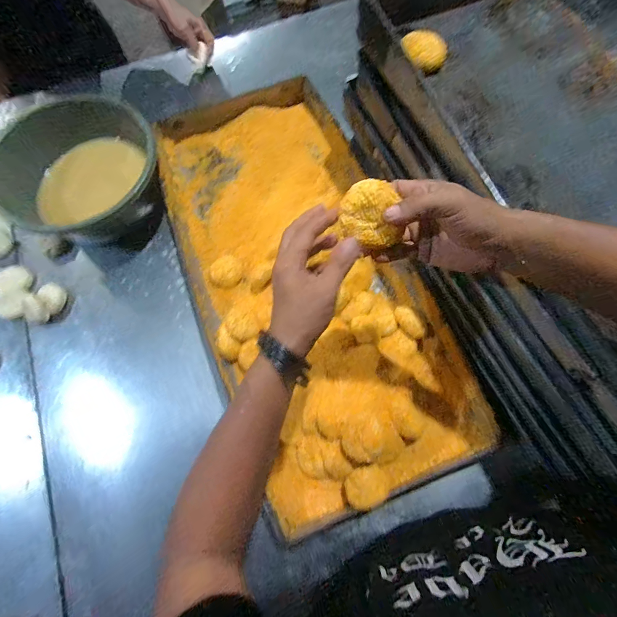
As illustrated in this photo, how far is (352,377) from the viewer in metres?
0.50

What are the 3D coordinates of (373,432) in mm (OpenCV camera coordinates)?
(88, 169, 431)

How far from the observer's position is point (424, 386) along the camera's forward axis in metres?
0.54

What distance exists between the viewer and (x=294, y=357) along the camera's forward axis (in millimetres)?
277

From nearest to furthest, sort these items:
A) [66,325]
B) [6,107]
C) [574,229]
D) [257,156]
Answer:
[574,229] → [66,325] → [257,156] → [6,107]

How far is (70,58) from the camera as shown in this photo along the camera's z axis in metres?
0.87

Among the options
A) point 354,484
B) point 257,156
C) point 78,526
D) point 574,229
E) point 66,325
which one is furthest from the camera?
point 257,156

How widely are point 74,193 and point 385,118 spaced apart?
0.58 m

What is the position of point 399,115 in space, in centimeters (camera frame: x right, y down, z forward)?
(13.4, -28.3, 46.7)

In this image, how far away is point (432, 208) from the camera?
0.859 feet

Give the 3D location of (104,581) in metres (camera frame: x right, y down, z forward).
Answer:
(-0.318, 0.425, 0.494)

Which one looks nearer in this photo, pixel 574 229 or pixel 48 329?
pixel 574 229

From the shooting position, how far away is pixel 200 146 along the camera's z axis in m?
0.71

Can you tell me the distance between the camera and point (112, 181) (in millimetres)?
618

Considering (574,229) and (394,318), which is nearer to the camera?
(574,229)

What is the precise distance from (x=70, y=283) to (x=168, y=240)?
0.690ft

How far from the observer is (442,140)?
394 mm

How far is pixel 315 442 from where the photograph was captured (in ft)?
1.58

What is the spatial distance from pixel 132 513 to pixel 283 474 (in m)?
0.27

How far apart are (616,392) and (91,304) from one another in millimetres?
793

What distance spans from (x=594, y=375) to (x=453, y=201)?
24.4 centimetres

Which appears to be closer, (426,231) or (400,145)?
(426,231)

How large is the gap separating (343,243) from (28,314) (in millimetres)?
648
